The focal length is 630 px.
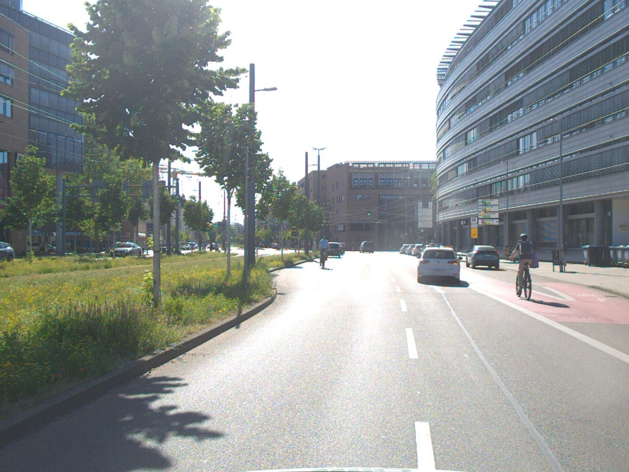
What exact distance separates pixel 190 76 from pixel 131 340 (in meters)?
4.57

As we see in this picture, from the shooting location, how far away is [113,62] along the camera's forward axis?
34.3 feet

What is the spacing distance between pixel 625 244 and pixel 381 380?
135 ft

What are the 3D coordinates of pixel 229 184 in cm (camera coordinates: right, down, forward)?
(-301, -175, 2262)

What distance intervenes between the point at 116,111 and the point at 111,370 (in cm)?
529

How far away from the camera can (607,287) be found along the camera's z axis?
2303 centimetres

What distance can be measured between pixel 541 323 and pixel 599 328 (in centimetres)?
107

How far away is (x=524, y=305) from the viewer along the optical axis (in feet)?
53.3

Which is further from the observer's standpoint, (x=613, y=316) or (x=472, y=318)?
(x=613, y=316)

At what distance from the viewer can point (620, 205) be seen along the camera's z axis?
43.1 m

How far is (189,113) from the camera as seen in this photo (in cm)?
1188

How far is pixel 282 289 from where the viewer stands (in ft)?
64.3

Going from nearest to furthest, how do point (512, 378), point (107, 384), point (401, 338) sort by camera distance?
point (107, 384) → point (512, 378) → point (401, 338)

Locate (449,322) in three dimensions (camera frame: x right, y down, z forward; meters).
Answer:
(2.64, 1.61, 12.38)

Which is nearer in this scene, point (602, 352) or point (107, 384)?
point (107, 384)

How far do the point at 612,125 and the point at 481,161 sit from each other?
26900 mm

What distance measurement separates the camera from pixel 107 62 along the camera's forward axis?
10.5 meters

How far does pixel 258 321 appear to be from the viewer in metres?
11.7

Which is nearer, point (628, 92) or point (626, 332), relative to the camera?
point (626, 332)

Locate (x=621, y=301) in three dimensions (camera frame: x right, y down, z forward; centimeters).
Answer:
(884, 179, 1809)

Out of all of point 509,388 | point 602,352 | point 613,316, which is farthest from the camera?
point 613,316

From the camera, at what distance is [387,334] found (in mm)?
10446

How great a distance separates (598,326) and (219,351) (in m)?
7.65
